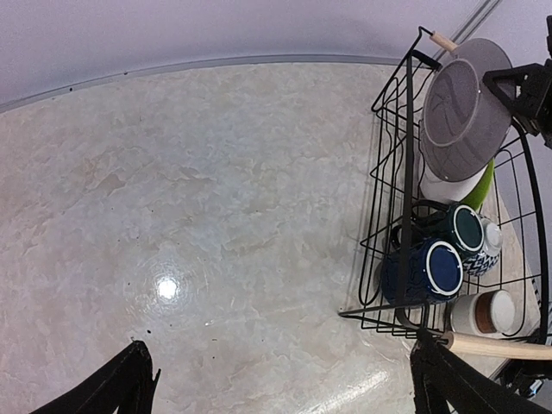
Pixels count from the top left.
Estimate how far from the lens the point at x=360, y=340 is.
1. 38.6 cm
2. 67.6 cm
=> 1. 38.6 cm
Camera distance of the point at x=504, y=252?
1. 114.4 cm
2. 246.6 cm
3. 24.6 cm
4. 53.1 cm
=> 4. 53.1 cm
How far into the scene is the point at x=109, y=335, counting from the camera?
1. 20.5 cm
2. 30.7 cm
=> 2. 30.7 cm
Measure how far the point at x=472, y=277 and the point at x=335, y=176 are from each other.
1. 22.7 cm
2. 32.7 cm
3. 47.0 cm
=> 2. 32.7 cm
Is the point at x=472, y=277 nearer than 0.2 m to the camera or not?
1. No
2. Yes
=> 1. No
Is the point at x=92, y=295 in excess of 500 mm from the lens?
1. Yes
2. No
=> 2. No
